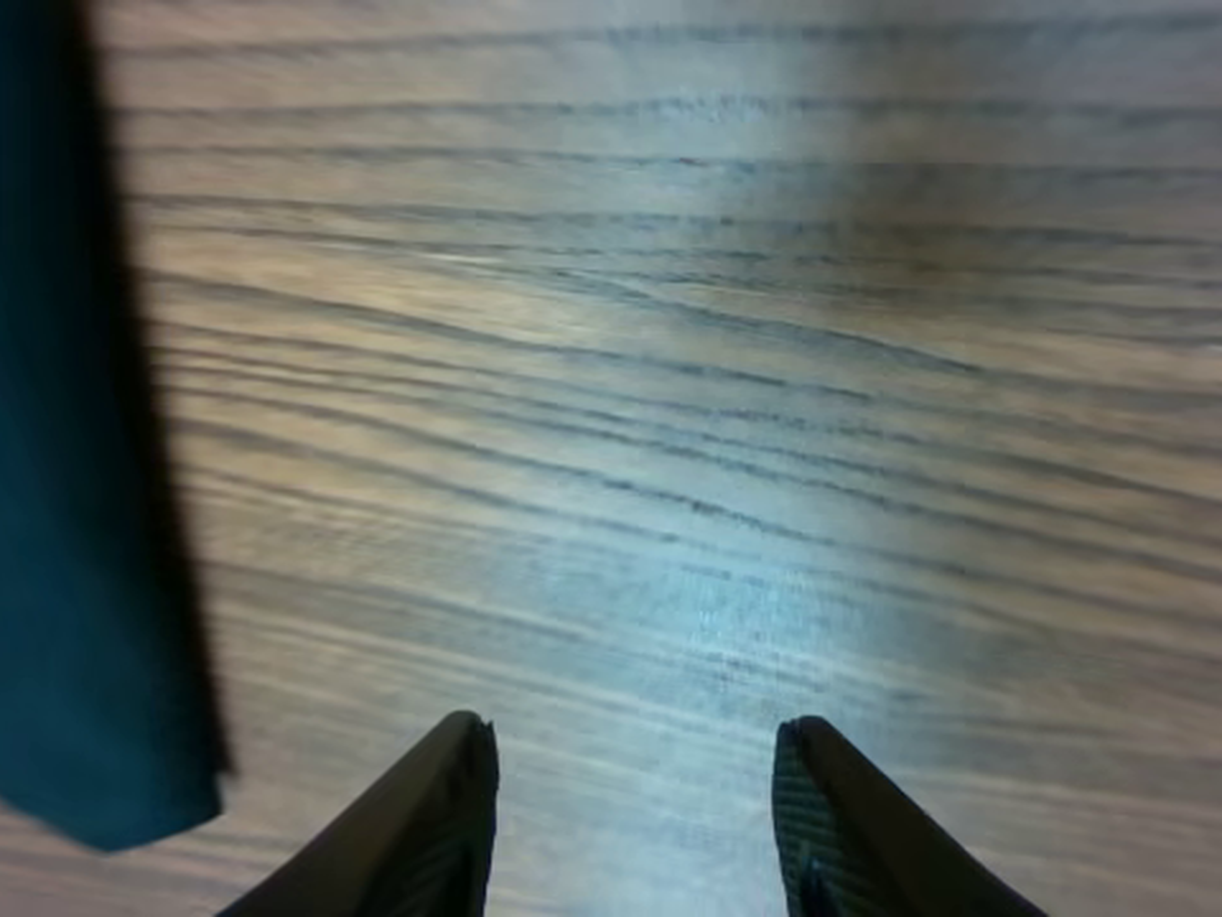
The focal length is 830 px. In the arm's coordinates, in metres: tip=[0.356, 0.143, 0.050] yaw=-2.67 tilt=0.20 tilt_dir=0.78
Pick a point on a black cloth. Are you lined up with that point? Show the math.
Black cloth: at (14, 648)
Going straight down, the gripper lands at: (698, 497)
Gap right in the picture ≈ -0.139 m
Gap up in the picture ≈ -0.040 m
Picture right, in the arm's axes = (cos(yaw), sin(yaw)) = (cos(-2.67), sin(-2.67)) = (-0.891, -0.454)
Picture up, in the arm's axes = (-sin(yaw), cos(yaw)) = (0.454, -0.891)
Move = gap right × picture right + gap up × picture up = -0.139 × (-0.891, -0.454) + (-0.040) × (0.454, -0.891) = (0.106, 0.099) m
New position = tip + move = (0.356, 0.143) + (0.106, 0.099) = (0.462, 0.242) m
Distance to move = √(0.106² + 0.099²) = 0.145 m
Lined up (within 0.02 m)? 0.145 ≥ 0.02, so no
